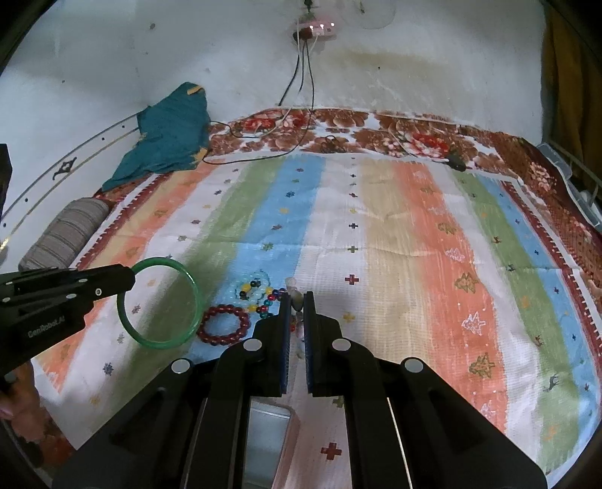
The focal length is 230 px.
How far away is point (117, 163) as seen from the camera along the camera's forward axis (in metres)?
0.807

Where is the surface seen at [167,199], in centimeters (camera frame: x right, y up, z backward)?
(-37.1, 12.8, -55.9)

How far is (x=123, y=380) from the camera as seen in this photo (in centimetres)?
20.9

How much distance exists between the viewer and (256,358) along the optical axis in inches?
2.83

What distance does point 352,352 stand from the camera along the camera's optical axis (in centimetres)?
7.4

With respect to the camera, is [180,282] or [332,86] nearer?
[180,282]

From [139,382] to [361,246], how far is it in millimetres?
398

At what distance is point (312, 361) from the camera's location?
7.4 cm

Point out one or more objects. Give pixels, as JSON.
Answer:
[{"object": "multicolored beaded bracelet", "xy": [260, 297]}, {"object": "dark red beaded bracelet", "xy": [224, 325]}, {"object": "pale beaded bracelet", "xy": [297, 299]}]

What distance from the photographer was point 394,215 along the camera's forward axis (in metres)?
0.431

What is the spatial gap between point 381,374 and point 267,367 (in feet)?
0.131

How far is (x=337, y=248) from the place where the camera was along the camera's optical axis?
374 mm

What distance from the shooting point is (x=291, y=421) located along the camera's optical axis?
0.148 m

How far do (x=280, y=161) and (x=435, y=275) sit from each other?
20.58 inches

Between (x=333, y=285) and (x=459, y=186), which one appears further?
(x=459, y=186)

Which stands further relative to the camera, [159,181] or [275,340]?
[159,181]

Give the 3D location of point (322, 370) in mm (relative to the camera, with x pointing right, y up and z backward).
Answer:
(7, -42, -70)

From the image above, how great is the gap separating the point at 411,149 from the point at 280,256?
60.0 cm
